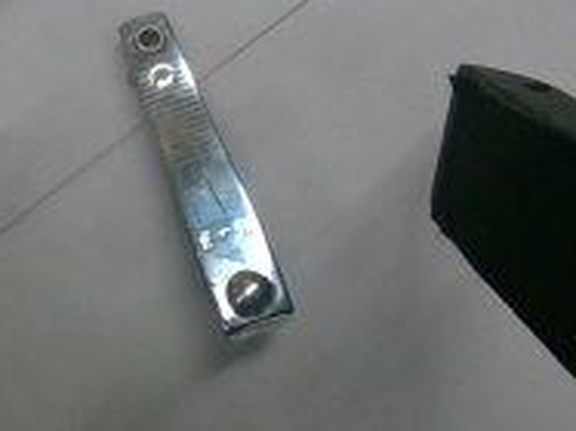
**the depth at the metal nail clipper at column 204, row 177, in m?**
0.112 meters

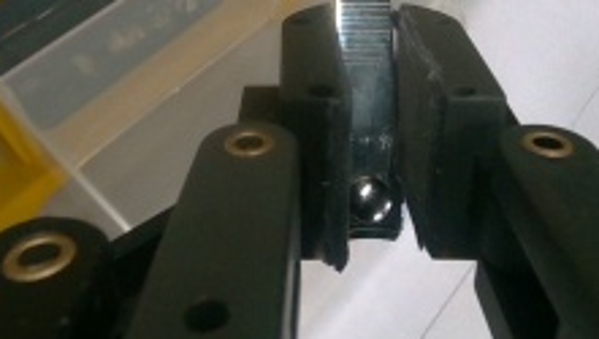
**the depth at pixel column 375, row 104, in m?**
0.106 meters

